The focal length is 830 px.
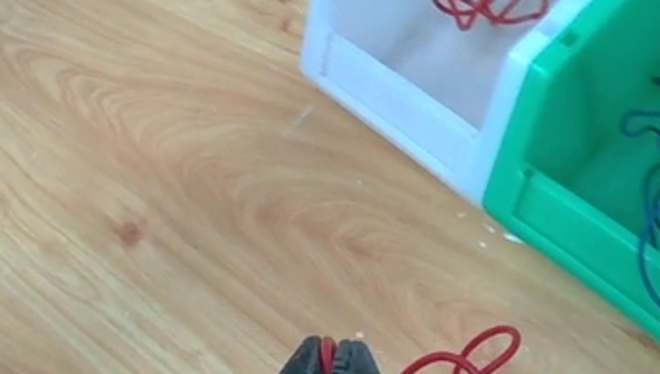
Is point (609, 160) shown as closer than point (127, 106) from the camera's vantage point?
Yes

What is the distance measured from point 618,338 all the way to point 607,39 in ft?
0.38

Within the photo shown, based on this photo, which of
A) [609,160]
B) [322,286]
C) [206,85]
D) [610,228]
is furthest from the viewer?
[206,85]

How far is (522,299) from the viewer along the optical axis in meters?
0.34

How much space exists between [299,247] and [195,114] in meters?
0.11

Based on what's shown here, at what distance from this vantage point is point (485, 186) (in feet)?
1.07

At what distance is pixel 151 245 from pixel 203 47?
124 millimetres

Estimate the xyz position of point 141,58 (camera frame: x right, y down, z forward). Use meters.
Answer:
(-0.109, -0.073, 0.493)

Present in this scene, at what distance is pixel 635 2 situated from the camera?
304 mm

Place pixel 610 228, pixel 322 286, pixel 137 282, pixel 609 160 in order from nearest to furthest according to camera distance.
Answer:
1. pixel 610 228
2. pixel 609 160
3. pixel 322 286
4. pixel 137 282

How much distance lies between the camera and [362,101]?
376mm

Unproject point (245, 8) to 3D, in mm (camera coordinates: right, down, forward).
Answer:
(-47, -100, 482)

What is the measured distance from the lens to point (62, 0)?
0.55 metres

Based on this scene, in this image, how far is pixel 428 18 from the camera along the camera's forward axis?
1.392 ft

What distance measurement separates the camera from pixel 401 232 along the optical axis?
37.6 cm

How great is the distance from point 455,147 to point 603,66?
0.214 feet

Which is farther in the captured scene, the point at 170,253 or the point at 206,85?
the point at 206,85

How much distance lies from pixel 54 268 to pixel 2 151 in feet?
0.32

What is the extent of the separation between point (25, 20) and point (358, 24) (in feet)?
0.85

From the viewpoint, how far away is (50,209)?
46.1 cm

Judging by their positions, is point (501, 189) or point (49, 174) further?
point (49, 174)

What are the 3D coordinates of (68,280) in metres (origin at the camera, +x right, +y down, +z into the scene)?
(-0.135, 0.049, 0.432)

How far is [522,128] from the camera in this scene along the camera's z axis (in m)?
0.31
